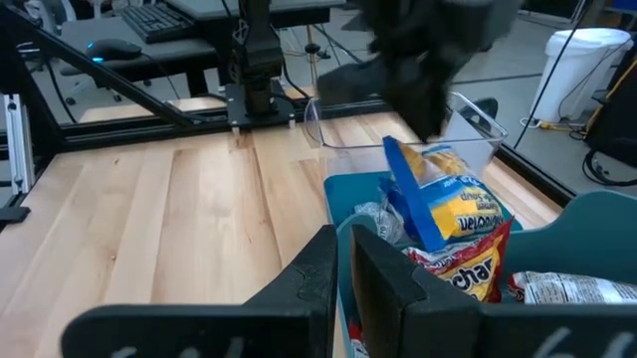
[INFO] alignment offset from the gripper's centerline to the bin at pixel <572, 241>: right: 0.225 meters and down: 0.100 meters
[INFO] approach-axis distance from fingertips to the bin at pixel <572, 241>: 0.161 meters
